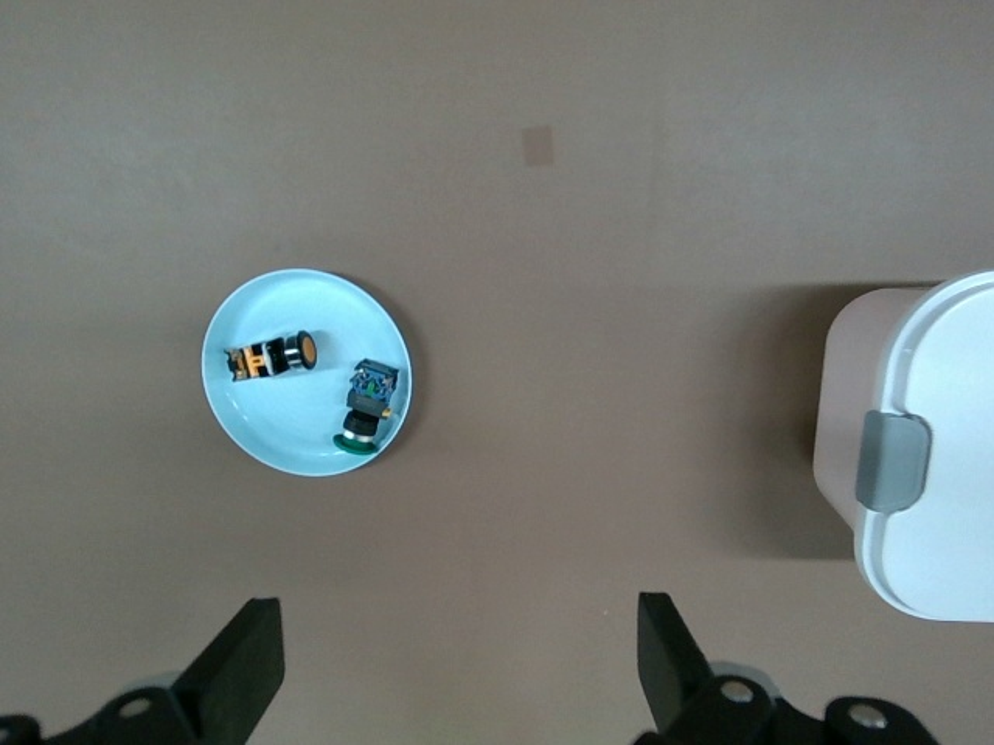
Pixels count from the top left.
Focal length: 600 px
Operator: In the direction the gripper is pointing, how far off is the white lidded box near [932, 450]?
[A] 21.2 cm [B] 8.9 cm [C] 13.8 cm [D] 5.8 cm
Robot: A
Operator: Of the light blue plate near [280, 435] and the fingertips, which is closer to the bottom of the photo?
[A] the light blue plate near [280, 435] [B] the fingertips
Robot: B
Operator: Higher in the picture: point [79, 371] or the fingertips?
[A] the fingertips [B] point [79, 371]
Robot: B
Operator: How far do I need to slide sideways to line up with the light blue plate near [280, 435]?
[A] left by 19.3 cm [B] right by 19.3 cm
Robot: A
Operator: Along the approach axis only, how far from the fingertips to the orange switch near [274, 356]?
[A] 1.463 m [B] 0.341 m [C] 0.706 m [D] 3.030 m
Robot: B
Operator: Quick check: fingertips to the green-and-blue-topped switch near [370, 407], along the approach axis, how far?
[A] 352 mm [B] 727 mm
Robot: A
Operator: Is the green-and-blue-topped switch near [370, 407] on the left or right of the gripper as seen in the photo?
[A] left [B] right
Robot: A
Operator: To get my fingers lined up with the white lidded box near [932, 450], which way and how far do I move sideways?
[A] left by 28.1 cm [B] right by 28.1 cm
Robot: B
